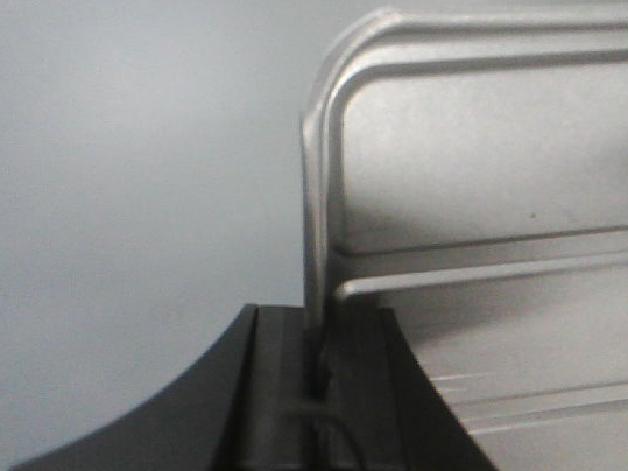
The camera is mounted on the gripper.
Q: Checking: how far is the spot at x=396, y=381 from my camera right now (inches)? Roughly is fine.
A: Somewhere near 4 inches.
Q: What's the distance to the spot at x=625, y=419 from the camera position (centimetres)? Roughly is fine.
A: About 16 centimetres from the camera.
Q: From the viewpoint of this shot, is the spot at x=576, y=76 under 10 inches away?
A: yes
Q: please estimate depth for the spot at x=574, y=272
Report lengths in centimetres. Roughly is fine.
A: Approximately 14 centimetres.
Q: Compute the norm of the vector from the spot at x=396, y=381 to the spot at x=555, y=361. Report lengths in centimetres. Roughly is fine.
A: Estimated: 8 centimetres.
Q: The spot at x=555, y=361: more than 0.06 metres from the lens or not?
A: yes
